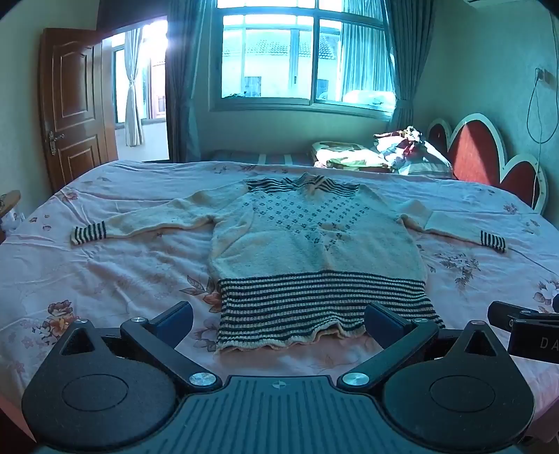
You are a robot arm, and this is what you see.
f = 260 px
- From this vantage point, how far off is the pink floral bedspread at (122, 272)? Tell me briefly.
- About 38.5 cm.
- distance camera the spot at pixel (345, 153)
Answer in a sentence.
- I'd say 183.4 cm.
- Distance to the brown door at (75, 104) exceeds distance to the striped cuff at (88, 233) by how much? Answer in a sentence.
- The brown door at (75, 104) is farther by 107.6 cm.
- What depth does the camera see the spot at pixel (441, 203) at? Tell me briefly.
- 70.8 cm or so.
